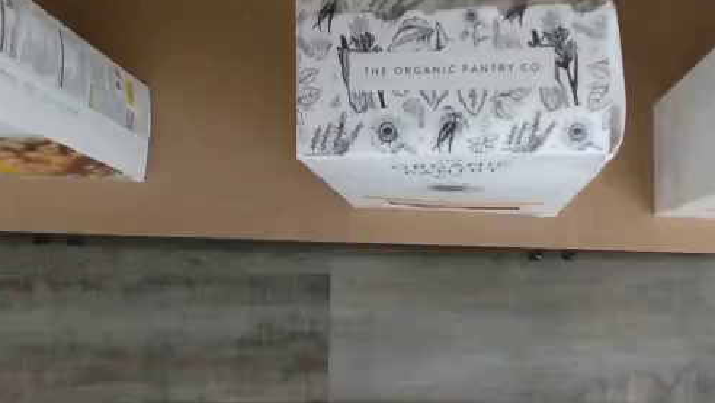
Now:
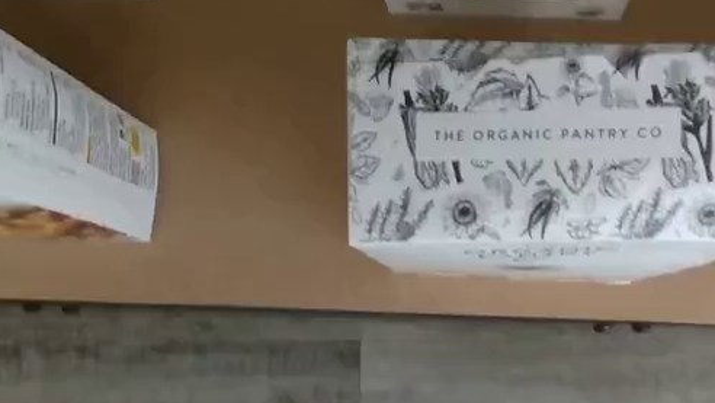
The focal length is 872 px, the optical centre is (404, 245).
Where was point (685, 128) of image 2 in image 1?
[557, 64]
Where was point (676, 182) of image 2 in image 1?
[551, 106]
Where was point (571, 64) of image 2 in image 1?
[470, 14]
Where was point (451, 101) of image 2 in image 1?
[377, 43]
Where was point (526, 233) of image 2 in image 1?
[436, 148]
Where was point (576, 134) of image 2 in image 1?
[474, 69]
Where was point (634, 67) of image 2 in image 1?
[519, 16]
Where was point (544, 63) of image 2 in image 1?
[449, 12]
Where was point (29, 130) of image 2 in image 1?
[42, 73]
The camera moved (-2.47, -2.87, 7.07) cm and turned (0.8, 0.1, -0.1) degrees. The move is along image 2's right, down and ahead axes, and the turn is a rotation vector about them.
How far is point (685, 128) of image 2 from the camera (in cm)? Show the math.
In image 1: (557, 64)
Lens distortion: small
Without the rotation = (557, 64) rotated by (-0.8, -0.1, 0.1) degrees = (555, 77)
Disparity in x = 555 - 685 = -130 px
Pixels from centre = 555 - 404 = 151 px
Depth = (focal length * move right - pixels from centre * move ahead) / disparity = (872 * (-2.47) - 151 * 7.07) / (-130) = (-2153.84 - 1067.57) / (-130) = -3221.41 / (-130) = 24.8 cm
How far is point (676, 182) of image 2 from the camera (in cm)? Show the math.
In image 1: (551, 106)
Lens distortion: small
Without the rotation = (551, 106) rotated by (-0.8, -0.1, 0.1) degrees = (549, 119)
Disparity in x = 549 - 676 = -127 px
Pixels from centre = 549 - 404 = 145 px
Depth = (focal length * move right - pixels from centre * move ahead) / disparity = (872 * (-2.47) - 145 * 7.07) / (-127) = (-2153.84 - 1025.15) / (-127) = -3178.99 / (-127) = 25.0 cm
